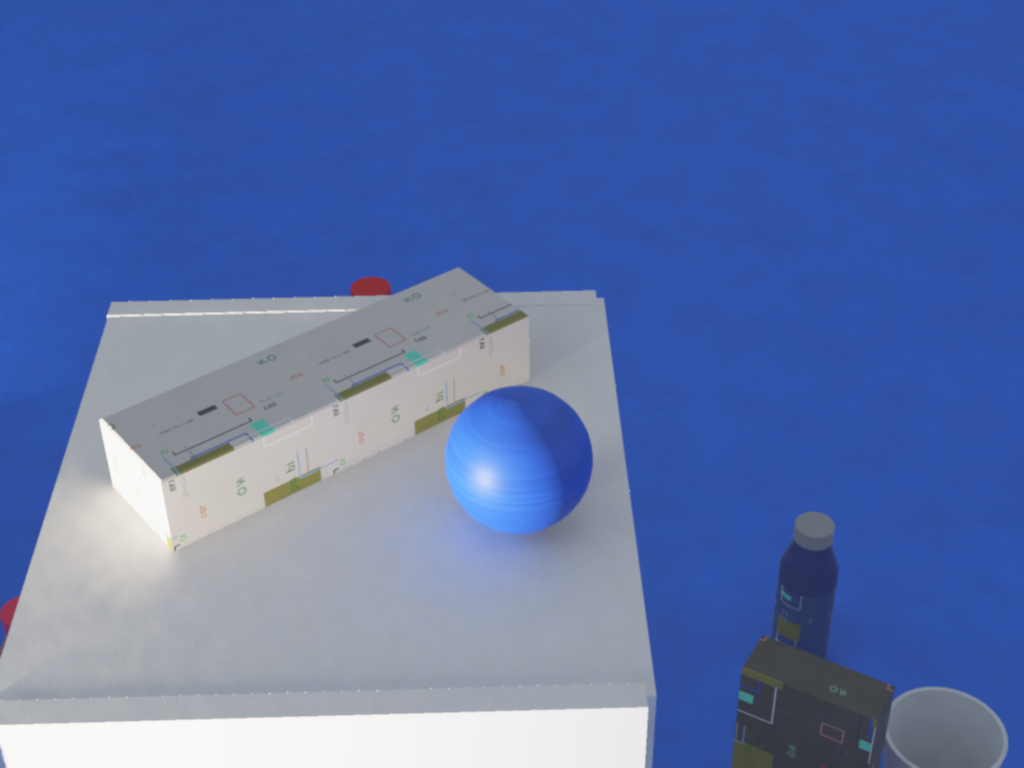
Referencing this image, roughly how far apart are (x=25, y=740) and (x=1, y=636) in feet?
2.676

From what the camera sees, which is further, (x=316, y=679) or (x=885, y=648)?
(x=885, y=648)

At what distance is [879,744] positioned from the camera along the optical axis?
104.8 centimetres

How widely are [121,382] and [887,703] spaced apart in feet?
1.856

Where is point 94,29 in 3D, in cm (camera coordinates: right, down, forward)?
(-60.2, -51.1, 228.9)

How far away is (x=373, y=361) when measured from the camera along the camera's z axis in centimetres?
65.0

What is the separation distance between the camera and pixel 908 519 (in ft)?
4.659

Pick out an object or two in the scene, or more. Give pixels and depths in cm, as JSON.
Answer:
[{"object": "box", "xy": [313, 405], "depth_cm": 62.7}]

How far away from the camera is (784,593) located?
123.7 centimetres

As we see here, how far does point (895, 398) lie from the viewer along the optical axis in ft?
5.130

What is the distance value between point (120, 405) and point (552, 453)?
212 mm

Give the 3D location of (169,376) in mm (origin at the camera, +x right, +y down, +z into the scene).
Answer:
(-152, -3, 704)

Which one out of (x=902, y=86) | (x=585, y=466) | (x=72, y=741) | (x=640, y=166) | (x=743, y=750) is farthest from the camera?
(x=902, y=86)

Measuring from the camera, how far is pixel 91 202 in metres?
1.890

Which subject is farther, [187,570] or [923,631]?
[923,631]

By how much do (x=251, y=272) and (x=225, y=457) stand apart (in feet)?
3.875

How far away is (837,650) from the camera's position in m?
1.293

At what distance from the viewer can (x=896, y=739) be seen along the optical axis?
1.144m
